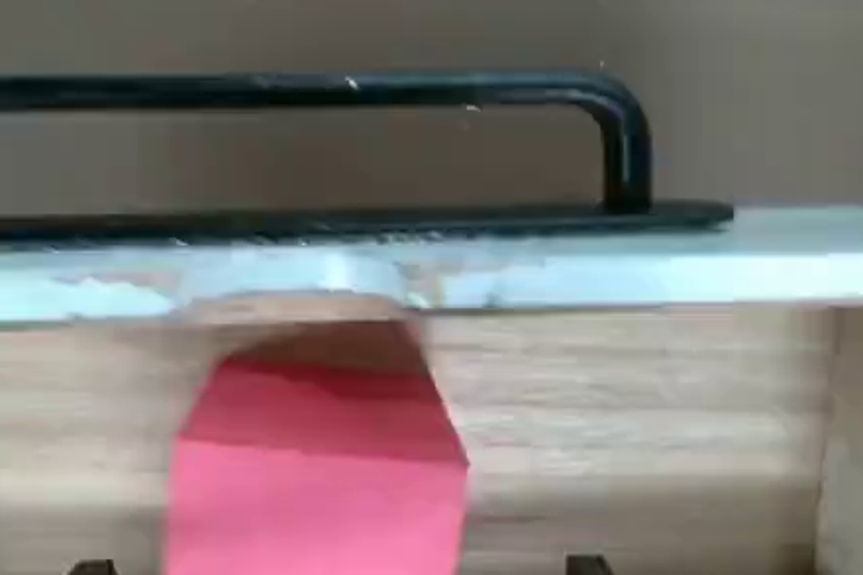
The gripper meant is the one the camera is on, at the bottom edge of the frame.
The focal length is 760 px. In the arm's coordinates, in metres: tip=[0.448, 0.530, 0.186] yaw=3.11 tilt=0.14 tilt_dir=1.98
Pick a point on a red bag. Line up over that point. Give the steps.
Red bag: at (310, 538)
Where the gripper would land: (349, 561)
Error right in the image ≈ -0.007 m
Error up in the image ≈ 0.011 m
Image right, in the arm's axes = (cos(yaw), sin(yaw)) = (cos(3.11), sin(3.11)) = (-1.000, 0.032)
Image up, in the arm's axes = (-sin(yaw), cos(yaw)) = (-0.032, -1.000)
Move = error right · image right + error up · image up = -0.007 · (-1.000, 0.032) + 0.011 · (-0.032, -1.000) = (0.007, -0.011) m
New position = tip + move = (0.448, 0.530) + (0.007, -0.011) = (0.455, 0.519) m
Length of the move = √(0.007² + (-0.011)²) = 0.013 m
Lined up to begin with (within 0.02 m)? 0.013 < 0.02, so yes
